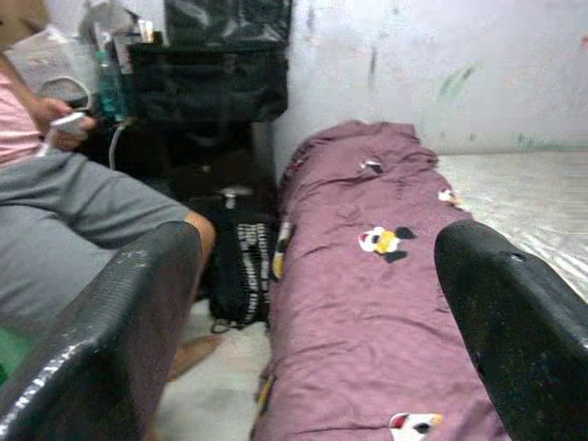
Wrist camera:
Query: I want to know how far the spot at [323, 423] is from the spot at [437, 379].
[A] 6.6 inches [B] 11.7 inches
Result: [A]
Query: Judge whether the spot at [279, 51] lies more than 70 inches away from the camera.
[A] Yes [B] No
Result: [B]
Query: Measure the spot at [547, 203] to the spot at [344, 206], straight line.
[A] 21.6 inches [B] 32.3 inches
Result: [A]
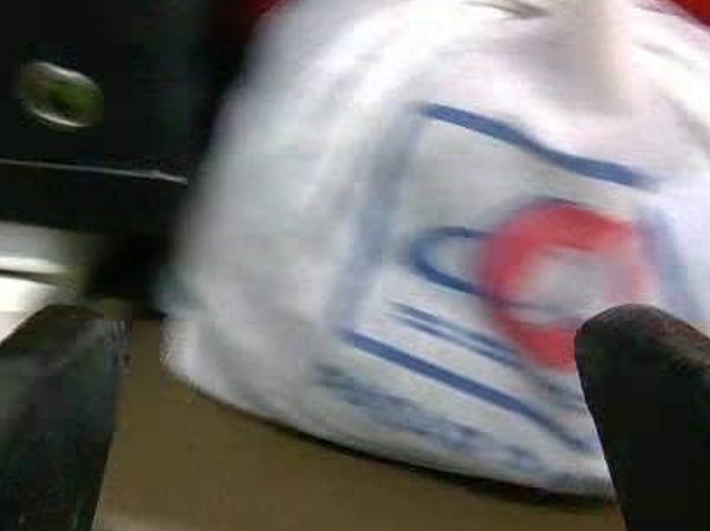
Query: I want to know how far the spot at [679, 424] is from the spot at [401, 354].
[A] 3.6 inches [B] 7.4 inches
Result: [B]
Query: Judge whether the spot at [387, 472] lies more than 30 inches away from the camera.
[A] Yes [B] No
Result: [B]
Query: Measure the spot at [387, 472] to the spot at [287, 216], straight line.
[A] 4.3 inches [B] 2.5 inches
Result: [A]
